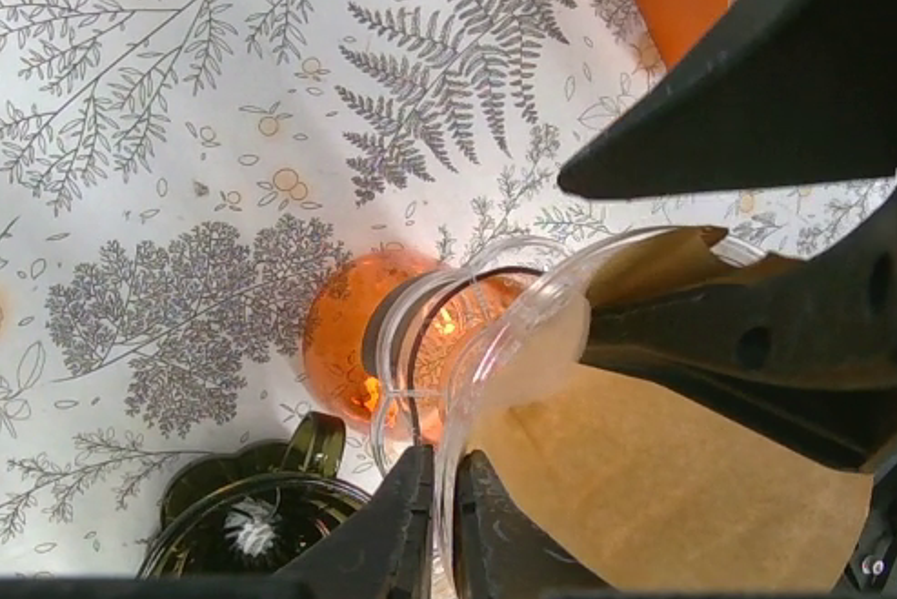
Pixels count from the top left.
hand lateral shift for the tan paper coffee filter seen at [666, 496]: right: 5.1 centimeters
